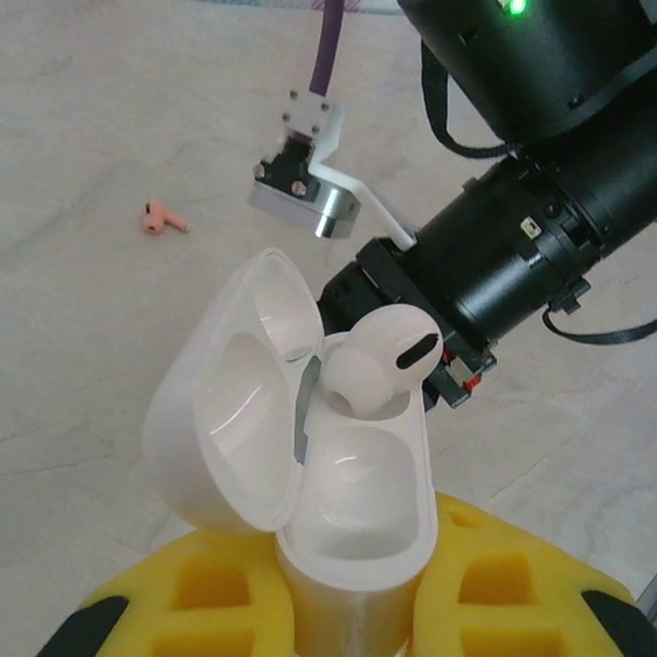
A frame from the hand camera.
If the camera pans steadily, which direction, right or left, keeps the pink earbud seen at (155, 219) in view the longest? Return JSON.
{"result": "left"}
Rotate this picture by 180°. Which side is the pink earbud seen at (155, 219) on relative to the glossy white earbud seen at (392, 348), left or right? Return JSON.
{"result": "right"}
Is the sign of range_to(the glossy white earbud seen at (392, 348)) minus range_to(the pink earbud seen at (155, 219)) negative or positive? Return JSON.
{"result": "negative"}
